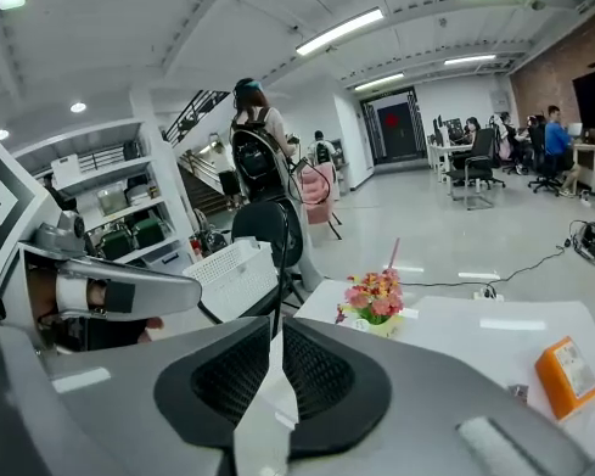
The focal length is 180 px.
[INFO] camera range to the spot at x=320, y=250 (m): 1.98
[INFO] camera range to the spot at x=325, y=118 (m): 3.80
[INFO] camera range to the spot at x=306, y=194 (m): 2.42
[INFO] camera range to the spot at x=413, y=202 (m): 2.60
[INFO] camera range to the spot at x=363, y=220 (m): 2.45
